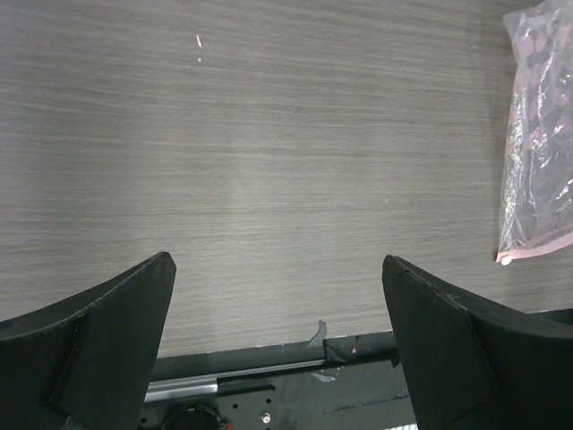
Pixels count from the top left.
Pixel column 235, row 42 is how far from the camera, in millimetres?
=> 356 mm
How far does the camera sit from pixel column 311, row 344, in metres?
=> 0.437 m
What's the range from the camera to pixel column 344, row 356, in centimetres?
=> 46.2 cm
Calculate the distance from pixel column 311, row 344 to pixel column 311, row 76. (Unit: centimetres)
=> 31.7 cm
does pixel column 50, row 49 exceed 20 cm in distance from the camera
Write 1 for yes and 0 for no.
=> 1
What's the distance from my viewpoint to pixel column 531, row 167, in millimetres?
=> 493 mm
